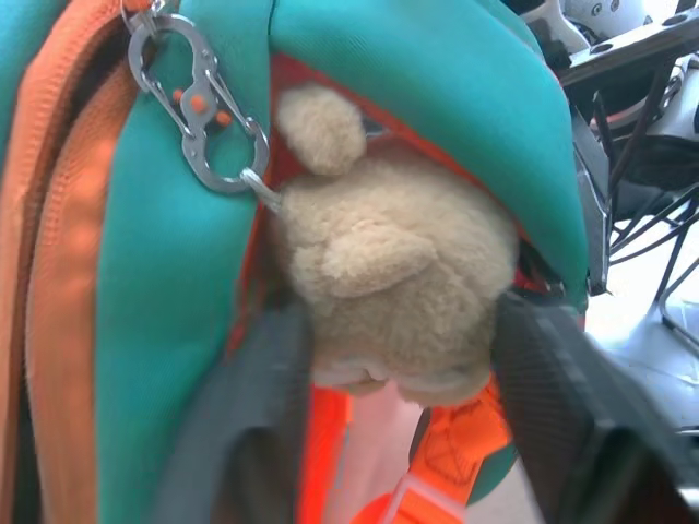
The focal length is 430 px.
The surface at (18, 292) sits 76 mm from the camera.
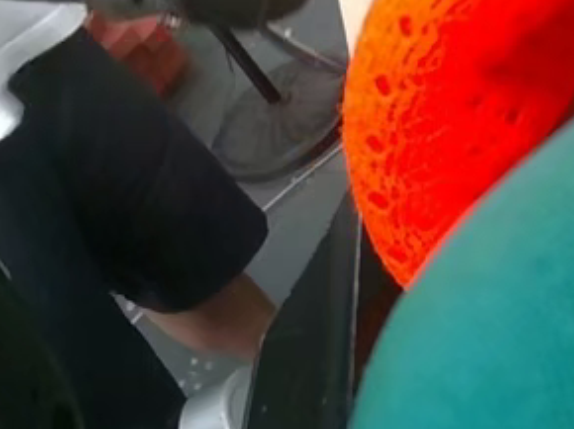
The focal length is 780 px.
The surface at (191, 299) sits 846 mm from the camera.
